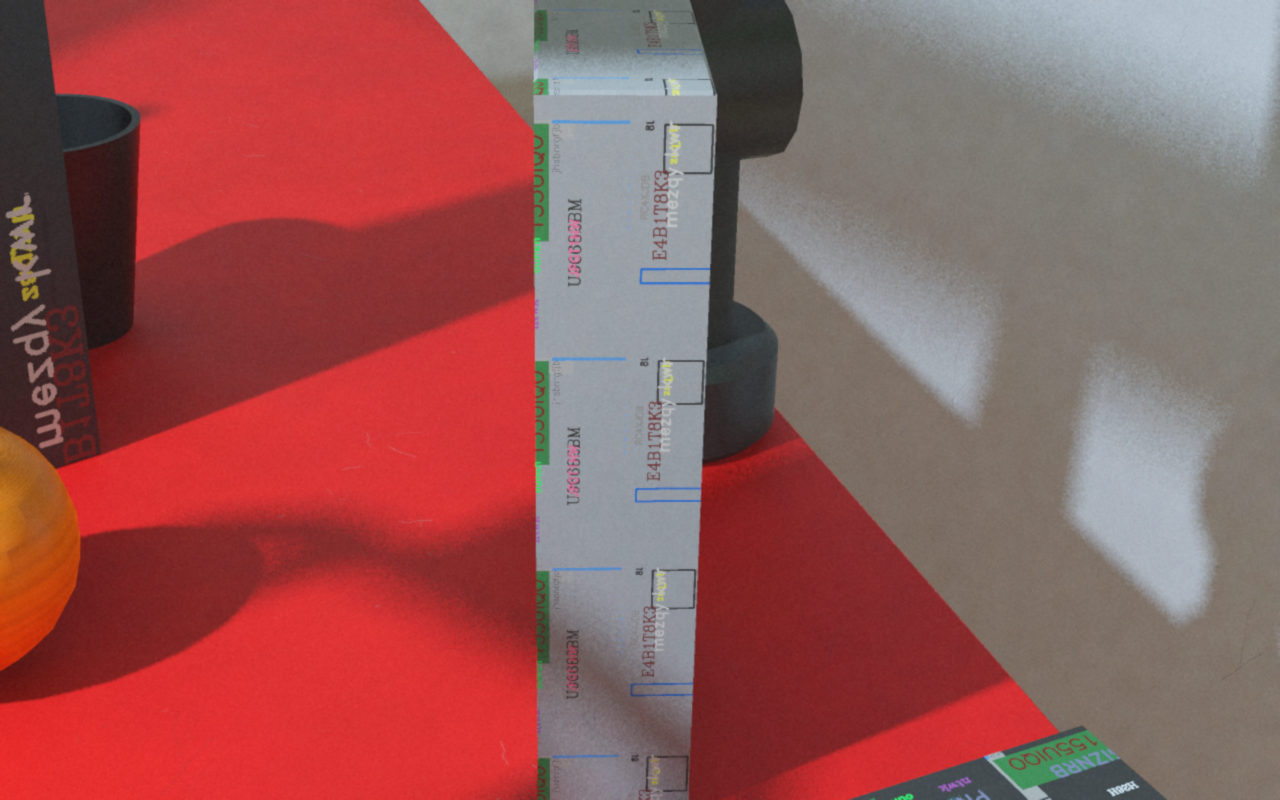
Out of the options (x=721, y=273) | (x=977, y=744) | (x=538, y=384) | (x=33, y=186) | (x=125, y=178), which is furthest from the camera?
(x=125, y=178)

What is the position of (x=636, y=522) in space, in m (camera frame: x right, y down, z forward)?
(-0.001, 0.027, 0.408)

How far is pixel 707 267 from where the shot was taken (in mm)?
381

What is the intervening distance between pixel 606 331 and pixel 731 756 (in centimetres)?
13.5

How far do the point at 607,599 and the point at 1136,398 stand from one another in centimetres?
71.7

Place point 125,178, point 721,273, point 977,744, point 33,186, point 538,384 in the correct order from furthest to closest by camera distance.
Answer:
1. point 125,178
2. point 721,273
3. point 33,186
4. point 977,744
5. point 538,384

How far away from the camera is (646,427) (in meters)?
0.397

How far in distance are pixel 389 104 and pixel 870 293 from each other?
1.828 ft

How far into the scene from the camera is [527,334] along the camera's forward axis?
69.0 cm

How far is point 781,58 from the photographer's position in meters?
0.557

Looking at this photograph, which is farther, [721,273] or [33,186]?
[721,273]

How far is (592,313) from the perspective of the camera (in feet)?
1.261

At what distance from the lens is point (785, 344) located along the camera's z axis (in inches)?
62.01

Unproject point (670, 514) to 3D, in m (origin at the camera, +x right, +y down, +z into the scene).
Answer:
(0.007, 0.025, 0.408)

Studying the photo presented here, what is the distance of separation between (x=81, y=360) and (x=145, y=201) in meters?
0.239

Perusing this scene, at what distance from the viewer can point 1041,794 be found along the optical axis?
39.4 cm

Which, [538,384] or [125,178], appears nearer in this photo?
[538,384]

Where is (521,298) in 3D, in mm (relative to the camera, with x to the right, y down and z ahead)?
(-47, -40, 720)

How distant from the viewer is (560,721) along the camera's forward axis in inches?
16.99

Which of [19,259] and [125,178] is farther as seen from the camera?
[125,178]

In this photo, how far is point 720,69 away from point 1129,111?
55.2 cm

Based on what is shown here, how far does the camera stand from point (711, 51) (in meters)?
0.550

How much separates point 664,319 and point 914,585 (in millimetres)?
185
